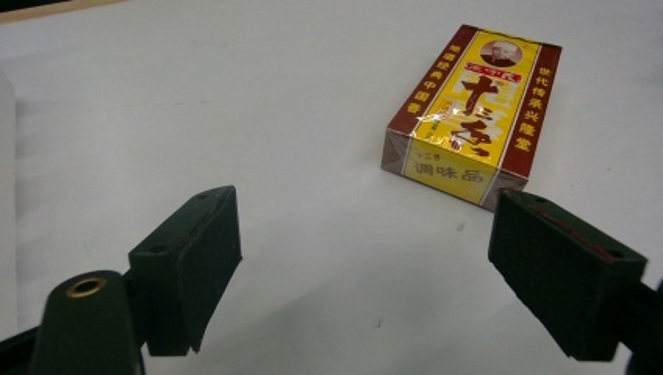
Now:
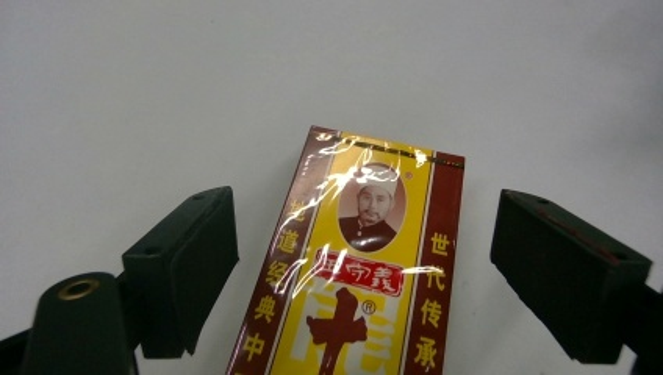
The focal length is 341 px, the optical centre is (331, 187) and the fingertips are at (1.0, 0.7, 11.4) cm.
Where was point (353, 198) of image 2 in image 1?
[489, 49]
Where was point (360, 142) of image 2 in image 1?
[494, 32]
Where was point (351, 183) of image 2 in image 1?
[487, 44]
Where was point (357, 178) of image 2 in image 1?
[491, 43]
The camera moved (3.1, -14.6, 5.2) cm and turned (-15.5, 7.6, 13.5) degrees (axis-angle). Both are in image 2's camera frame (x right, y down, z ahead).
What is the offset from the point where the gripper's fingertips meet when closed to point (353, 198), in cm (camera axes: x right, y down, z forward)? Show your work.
Same point in image 1: (489, 49)
Lens distortion: small
Corrected for the turn = (489, 49) rotated by (15.5, -7.6, -13.5) degrees = (408, -98)
Disparity in y = -98 - 198 = -296 px
Pixels from centre = -98 - 187 = -285 px
Depth = (focal length × move down - pixels from centre × move ahead) / disparity = (341 × (-14.6) - (-285) × 5.2) / (-296) = (-4978.6 - (-1482)) / (-296) = -3496.6 / (-296) = 11.8 cm
Right of the camera = (x - centre x) × depth / focal length = (353 - 331) × 11.8 / 341 = 0.8 cm
Down from the camera = (y - centre y) × depth / focal length = (198 - 187) × 11.8 / 341 = 0.4 cm
Offset = (right, down, depth) - fingertips = (0.8, 0.4, 11.8) - (1.0, 0.7, 11.4) = (-0.2, -0.3, 0.4) cm
Between the fingers? maybe
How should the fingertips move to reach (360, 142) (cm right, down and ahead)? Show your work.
Same point in image 1: (494, 32)
Lens distortion: small
Corrected for the turn = (494, 32) rotated by (15.5, -7.6, -13.5) degrees = (410, -122)
Disparity in y = -122 - 142 = -264 px
Pixels from centre = -122 - 187 = -309 px
Depth = (focal length × move down - pixels from centre × move ahead) / disparity = (341 × (-14.6) - (-309) × 5.2) / (-264) = (-4978.6 - (-1606.8)) / (-264) = -3371.8 / (-264) = 12.8 cm
Right of the camera = (x - centre x) × depth / focal length = (360 - 331) × 12.8 / 341 = 1.1 cm
Down from the camera = (y - centre y) × depth / focal length = (142 - 187) × 12.8 / 341 = -1.7 cm
Offset = (right, down, depth) - fingertips = (1.1, -1.7, 12.8) - (1.0, 0.7, 11.4) = (0.1, -2.4, 1.4) cm
Between the fingers? no
